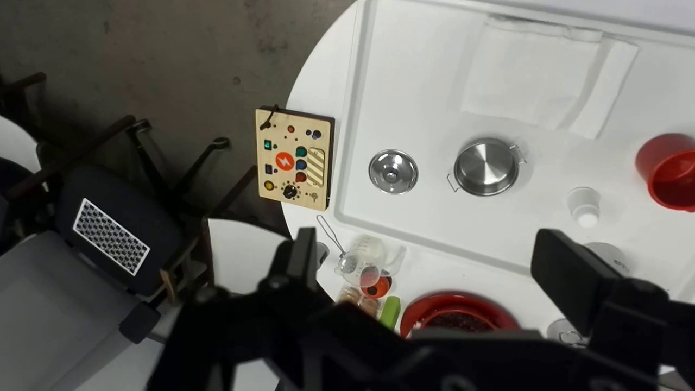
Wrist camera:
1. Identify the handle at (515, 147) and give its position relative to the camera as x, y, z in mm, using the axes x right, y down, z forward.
[276, -80, 657]
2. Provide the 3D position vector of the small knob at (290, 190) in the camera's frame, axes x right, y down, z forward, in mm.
[-117, -11, 823]
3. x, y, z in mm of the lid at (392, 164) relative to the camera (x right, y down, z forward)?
[84, -59, 745]
